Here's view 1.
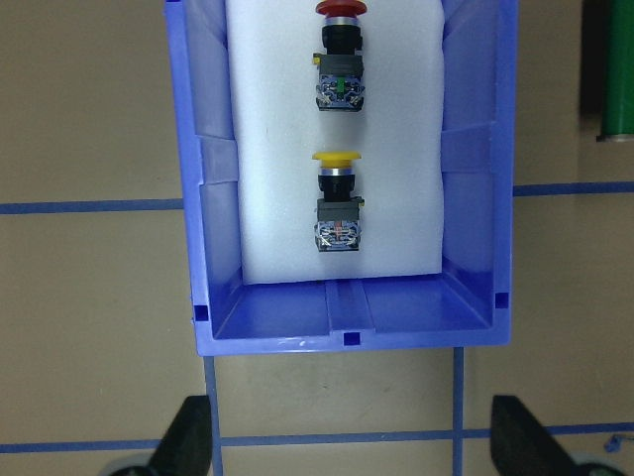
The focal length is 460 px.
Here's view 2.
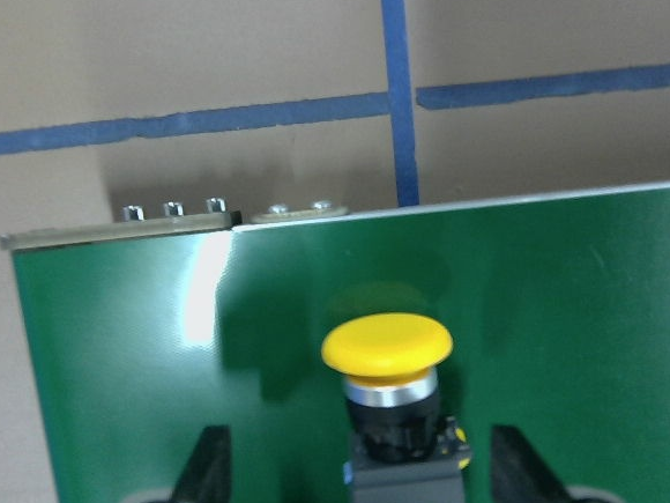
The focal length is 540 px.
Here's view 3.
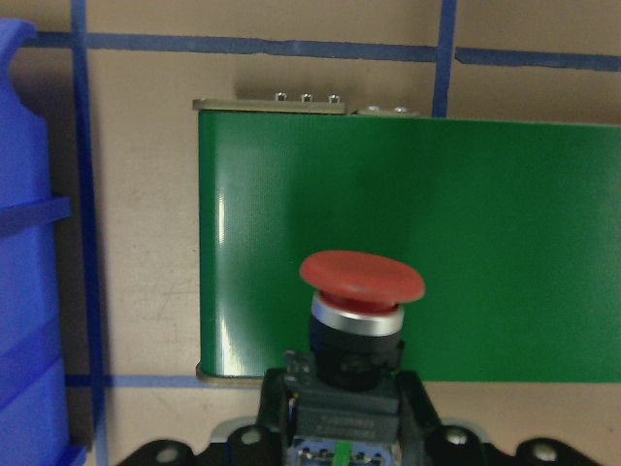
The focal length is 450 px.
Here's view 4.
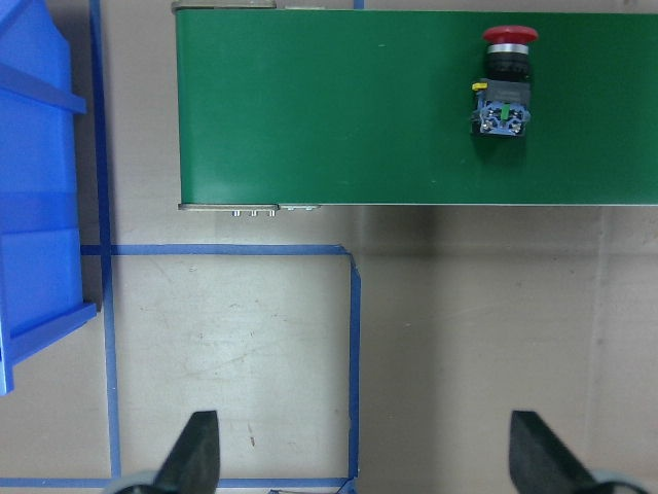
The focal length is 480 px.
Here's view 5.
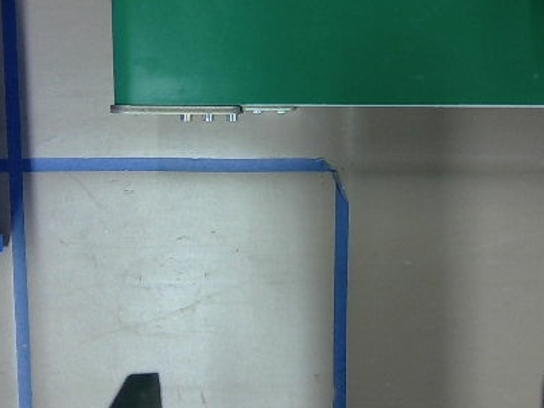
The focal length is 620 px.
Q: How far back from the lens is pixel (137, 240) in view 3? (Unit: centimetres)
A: Around 32.0 centimeters.
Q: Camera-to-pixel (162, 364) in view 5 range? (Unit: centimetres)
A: Its depth is about 49.2 centimeters.
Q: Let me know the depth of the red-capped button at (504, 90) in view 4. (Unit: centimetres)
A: About 36.7 centimeters.
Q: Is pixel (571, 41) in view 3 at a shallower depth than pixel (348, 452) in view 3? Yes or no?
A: No.
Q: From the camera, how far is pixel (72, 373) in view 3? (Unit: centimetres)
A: Close to 33.8 centimeters.
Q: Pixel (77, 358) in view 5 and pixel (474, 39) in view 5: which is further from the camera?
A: I think pixel (77, 358) in view 5.
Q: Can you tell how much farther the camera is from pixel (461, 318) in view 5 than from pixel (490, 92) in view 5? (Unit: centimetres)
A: 9.8 centimeters farther.
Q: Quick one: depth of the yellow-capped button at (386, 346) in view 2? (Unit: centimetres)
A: Its depth is about 17.0 centimeters.
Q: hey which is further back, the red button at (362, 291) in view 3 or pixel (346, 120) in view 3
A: Pixel (346, 120) in view 3, by depth.
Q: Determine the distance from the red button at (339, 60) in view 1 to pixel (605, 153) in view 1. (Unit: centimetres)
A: I get 25.9 centimeters.
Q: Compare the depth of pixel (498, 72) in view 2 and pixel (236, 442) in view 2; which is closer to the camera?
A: Going with pixel (236, 442) in view 2.
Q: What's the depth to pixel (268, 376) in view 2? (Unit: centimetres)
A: Estimated at 18.8 centimeters.
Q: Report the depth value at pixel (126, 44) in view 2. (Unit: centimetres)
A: Maybe 23.9 centimeters.
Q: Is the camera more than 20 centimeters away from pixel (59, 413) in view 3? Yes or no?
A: Yes.
